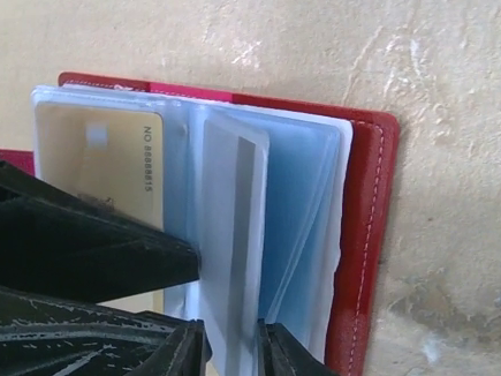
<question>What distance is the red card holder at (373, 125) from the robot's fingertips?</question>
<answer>Estimated at 7.6cm.</answer>
